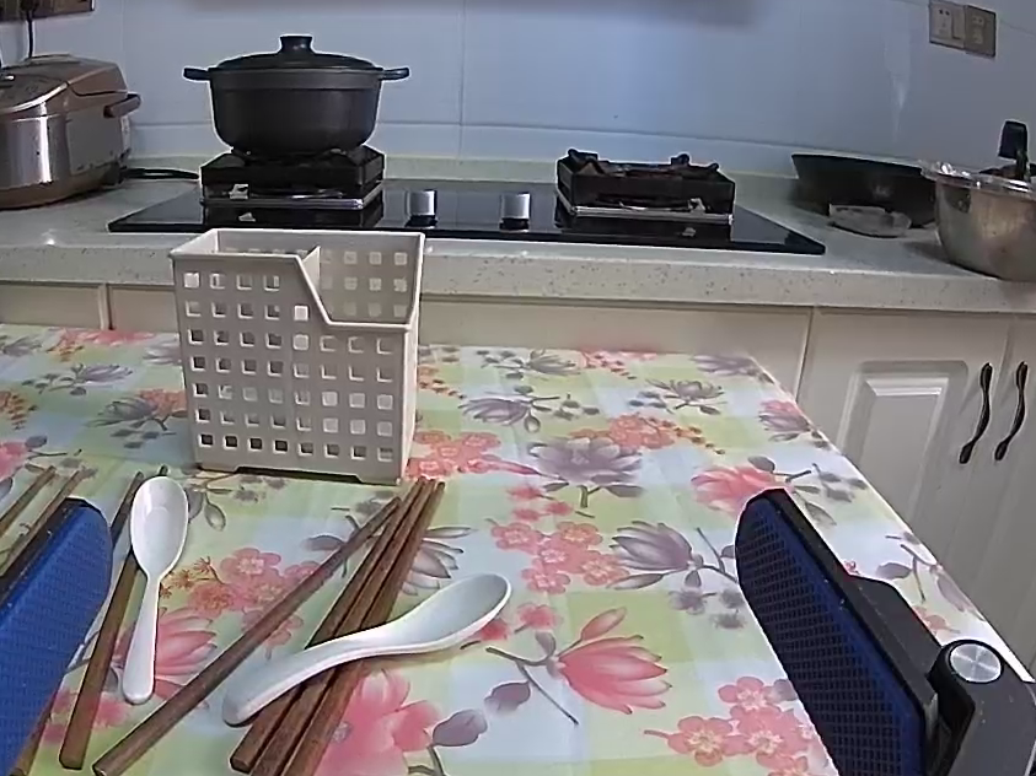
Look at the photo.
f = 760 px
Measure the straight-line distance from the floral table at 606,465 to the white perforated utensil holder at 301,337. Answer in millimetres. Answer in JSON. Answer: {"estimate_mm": 224}
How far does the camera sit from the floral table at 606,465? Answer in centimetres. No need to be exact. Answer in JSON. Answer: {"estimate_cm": 50}
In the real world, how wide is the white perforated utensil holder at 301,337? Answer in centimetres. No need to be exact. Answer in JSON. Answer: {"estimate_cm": 15}
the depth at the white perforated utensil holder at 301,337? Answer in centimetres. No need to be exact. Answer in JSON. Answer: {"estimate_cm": 45}
